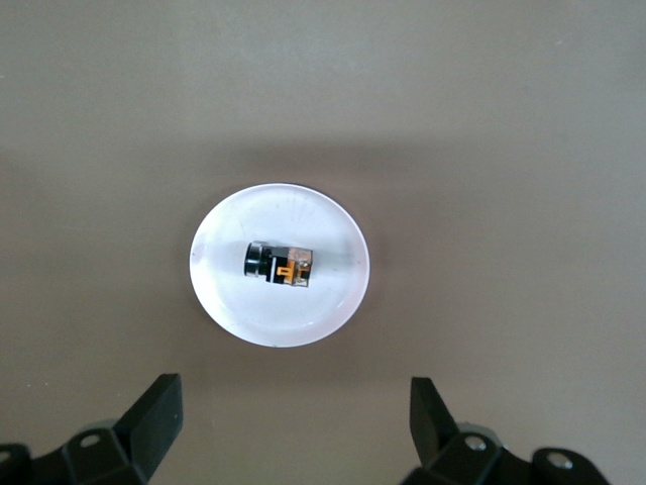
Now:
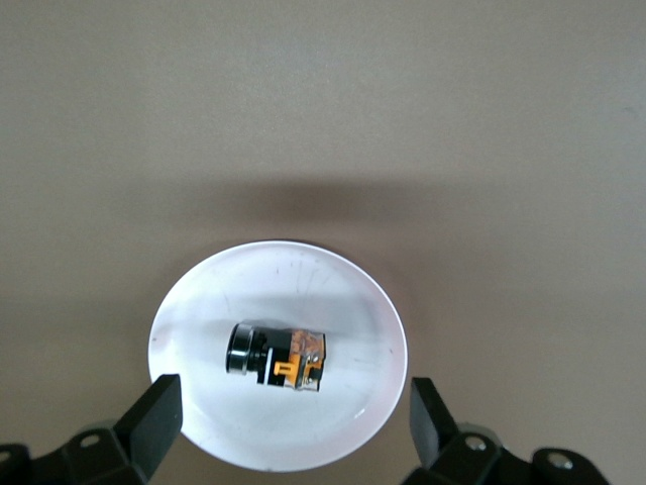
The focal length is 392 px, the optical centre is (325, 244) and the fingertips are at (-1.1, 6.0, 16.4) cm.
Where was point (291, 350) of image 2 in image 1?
[288, 258]
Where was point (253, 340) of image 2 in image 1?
[262, 252]
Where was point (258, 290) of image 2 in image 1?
[264, 219]
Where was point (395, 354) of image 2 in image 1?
[361, 264]
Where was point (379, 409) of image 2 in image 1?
[350, 304]
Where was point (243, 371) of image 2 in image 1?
[256, 274]
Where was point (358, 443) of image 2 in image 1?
[336, 326]
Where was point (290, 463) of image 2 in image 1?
[290, 341]
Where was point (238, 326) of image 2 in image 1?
[251, 244]
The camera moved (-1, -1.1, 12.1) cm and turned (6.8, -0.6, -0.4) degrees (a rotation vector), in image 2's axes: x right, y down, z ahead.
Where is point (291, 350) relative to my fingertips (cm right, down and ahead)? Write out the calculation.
Same point in image 1: (288, 258)
Lens distortion: small
With the camera's turn undone = (288, 258) rotated by (-6.8, 0.6, 0.4) degrees = (291, 305)
Disparity in y = 305 - 350 = -45 px
Pixels from centre = 305 - 244 = 61 px
Depth = (focal length · move down - pixels from centre · move ahead) / disparity = (392 · (-1.1) - 61 · 12.1) / (-45) = (-431.2 - 738.1) / (-45) = -1169.3 / (-45) = 26.0 cm
Right of the camera = (x - centre x) · depth / focal length = (291 - 325) · 26.0 / 392 = -2.3 cm
Down from the camera = (y - centre y) · depth / focal length = (350 - 244) · 26.0 / 392 = 7.0 cm
From the fingertips = (right, down, depth) - fingertips = (-2.3, 7.0, 26.0) - (-1.1, 6.0, 16.4) = (-1.2, 1.0, 9.6) cm
Between the fingers? no
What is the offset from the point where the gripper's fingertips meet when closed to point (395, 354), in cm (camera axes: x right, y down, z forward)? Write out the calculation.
Same point in image 1: (361, 264)
Lens distortion: small
With the camera's turn undone = (361, 264) rotated by (-6.8, 0.6, 0.4) degrees = (365, 311)
Disparity in y = 311 - 354 = -43 px
Pixels from centre = 311 - 244 = 67 px
Depth = (focal length · move down - pixels from centre · move ahead) / disparity = (392 · (-1.1) - 67 · 12.1) / (-43) = (-431.2 - 810.7) / (-43) = -1241.9 / (-43) = 28.9 cm
Right of the camera = (x - centre x) · depth / focal length = (395 - 325) · 28.9 / 392 = 5.2 cm
Down from the camera = (y - centre y) · depth / focal length = (354 - 244) · 28.9 / 392 = 8.1 cm
From the fingertips = (right, down, depth) - fingertips = (5.2, 8.1, 28.9) - (-1.1, 6.0, 16.4) = (6.3, 2.1, 12.5) cm
Between the fingers? no
